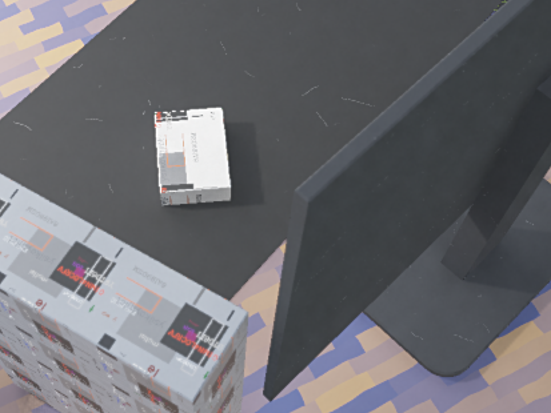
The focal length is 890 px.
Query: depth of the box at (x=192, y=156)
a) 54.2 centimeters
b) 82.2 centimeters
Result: b)
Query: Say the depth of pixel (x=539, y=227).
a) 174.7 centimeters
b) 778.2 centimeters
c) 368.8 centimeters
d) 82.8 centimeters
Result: d)
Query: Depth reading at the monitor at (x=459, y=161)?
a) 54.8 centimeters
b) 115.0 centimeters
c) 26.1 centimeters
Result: a)
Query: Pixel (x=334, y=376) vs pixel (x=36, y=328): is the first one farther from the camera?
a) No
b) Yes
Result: b)
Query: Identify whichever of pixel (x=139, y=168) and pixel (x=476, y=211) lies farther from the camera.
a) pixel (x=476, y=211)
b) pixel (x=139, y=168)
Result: b)
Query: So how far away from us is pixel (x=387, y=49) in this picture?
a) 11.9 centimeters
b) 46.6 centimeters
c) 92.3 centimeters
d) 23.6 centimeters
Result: c)
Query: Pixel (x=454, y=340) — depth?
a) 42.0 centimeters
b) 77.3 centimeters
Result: b)
